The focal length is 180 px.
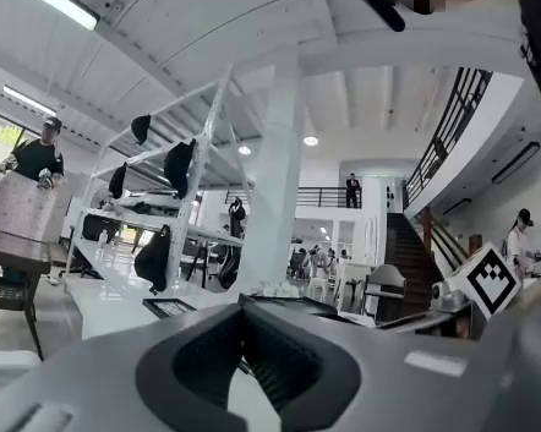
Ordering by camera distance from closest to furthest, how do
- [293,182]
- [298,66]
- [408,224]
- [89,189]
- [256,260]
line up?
1. [256,260]
2. [293,182]
3. [298,66]
4. [89,189]
5. [408,224]

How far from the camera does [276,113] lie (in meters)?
1.260

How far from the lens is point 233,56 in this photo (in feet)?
5.406

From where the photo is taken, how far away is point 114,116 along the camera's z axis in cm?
257.8

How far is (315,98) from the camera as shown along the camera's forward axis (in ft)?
18.760

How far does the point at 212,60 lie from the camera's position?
1.682 metres

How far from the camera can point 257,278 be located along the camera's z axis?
3.245 ft

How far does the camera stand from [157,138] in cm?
154.4

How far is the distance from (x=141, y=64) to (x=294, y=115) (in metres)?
1.965

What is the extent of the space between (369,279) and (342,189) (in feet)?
16.888

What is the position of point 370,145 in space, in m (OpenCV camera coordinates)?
(3.906, -2.701, 6.591)

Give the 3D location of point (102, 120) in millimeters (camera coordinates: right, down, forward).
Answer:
(-3167, -1874, 2418)

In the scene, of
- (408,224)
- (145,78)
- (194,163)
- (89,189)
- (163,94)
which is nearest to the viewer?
(194,163)

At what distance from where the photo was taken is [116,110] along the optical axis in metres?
2.413

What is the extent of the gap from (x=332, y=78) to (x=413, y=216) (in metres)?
4.798

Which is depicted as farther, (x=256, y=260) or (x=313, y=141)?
(x=313, y=141)

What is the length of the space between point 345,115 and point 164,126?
6856 mm

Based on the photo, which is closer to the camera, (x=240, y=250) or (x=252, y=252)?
(x=252, y=252)

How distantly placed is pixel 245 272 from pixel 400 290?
220.9 cm

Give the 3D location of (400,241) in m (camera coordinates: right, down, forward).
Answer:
(3.525, 0.687, 4.549)

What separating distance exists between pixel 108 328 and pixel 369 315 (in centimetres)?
301.5

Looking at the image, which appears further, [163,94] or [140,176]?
[163,94]

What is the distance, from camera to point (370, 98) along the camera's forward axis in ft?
17.344
